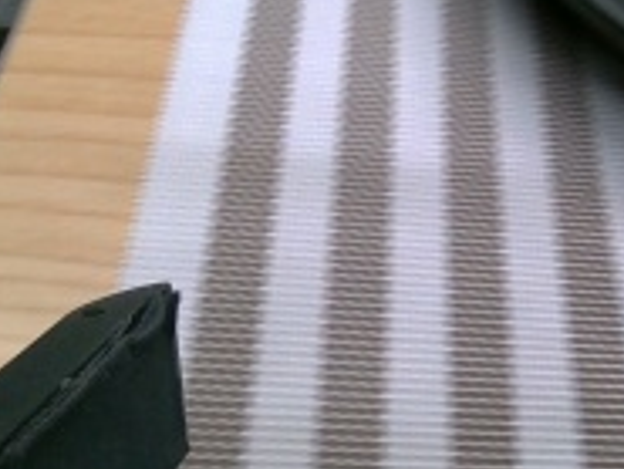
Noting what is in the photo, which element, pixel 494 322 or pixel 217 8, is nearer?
pixel 494 322

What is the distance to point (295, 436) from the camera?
0.394 feet

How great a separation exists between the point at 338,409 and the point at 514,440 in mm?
30

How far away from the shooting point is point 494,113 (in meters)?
0.16

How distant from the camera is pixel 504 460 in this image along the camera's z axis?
0.382 ft

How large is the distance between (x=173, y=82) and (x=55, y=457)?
109 millimetres

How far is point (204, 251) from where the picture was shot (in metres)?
0.14

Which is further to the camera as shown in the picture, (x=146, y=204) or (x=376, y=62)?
(x=376, y=62)

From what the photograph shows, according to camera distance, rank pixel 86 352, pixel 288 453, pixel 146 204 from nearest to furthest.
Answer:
1. pixel 86 352
2. pixel 288 453
3. pixel 146 204

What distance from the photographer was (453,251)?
0.14m

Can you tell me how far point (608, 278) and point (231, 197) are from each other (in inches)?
2.96

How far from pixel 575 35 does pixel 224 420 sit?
0.12m

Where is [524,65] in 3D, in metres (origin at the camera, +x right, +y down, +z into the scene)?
(0.050, -0.039, 0.168)

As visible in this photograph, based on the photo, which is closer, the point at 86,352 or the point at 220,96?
the point at 86,352

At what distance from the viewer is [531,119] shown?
15.9cm

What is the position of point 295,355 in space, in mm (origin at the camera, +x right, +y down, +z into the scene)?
(-3, 21, 128)

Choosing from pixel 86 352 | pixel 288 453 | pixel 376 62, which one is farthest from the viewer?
pixel 376 62

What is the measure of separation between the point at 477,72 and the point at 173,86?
0.219 ft

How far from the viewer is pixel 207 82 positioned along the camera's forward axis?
0.16 meters

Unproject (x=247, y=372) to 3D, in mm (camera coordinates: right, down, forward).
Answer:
(-10, 24, 127)

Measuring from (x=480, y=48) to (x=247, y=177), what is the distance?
0.212 ft

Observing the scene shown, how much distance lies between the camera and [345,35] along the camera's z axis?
172 millimetres

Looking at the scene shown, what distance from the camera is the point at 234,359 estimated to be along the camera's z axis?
0.420ft
